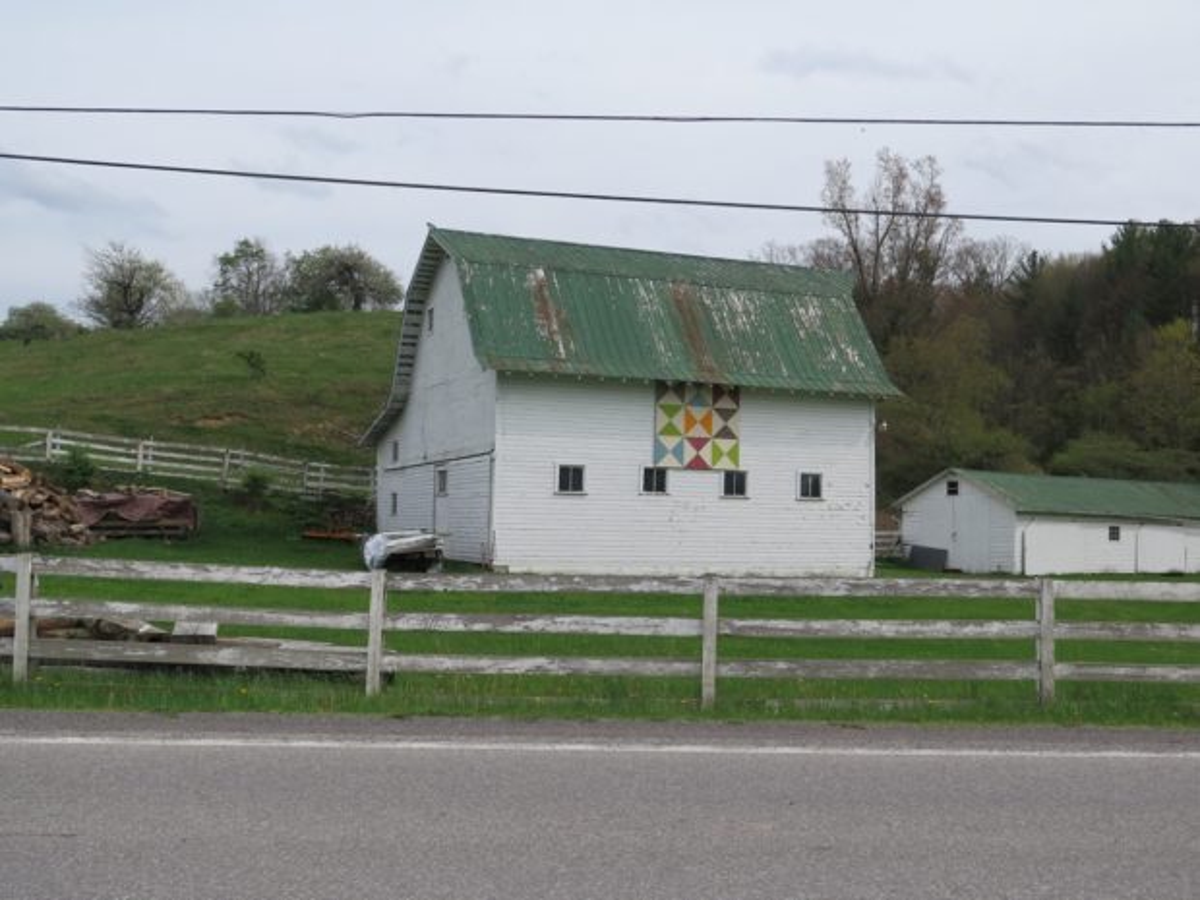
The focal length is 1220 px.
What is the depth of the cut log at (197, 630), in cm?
1021.9
